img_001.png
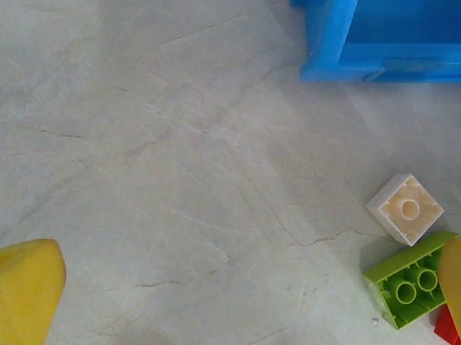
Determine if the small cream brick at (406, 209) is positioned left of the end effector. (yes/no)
No

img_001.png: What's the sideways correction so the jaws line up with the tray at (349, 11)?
4.7 centimetres to the right

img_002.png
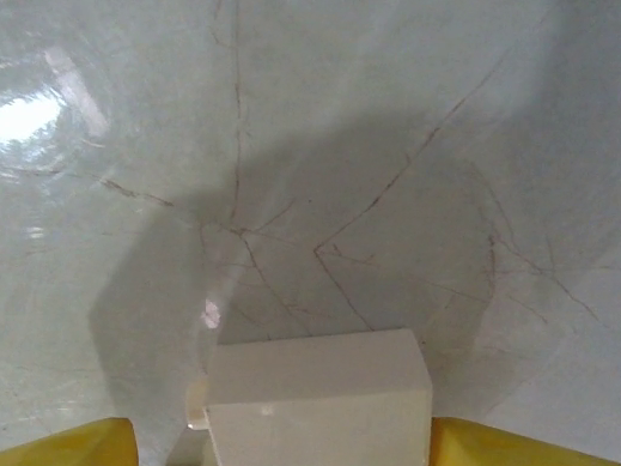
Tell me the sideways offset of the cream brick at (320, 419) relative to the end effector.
0.7 centimetres to the right

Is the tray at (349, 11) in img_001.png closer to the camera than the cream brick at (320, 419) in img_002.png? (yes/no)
No

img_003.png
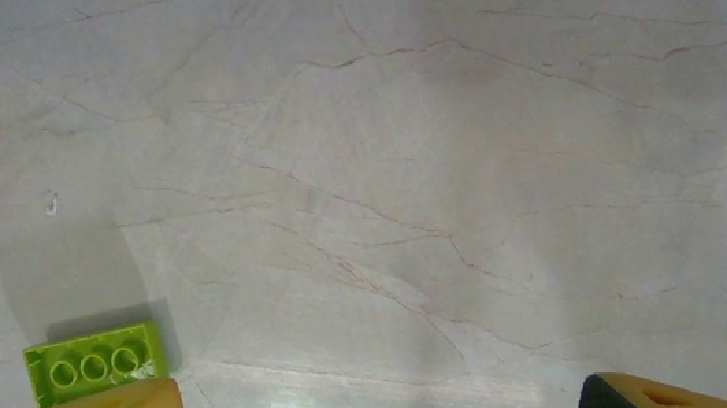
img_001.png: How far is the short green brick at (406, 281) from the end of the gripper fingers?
17.8 centimetres

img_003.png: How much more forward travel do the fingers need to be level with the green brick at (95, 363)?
12.5 centimetres

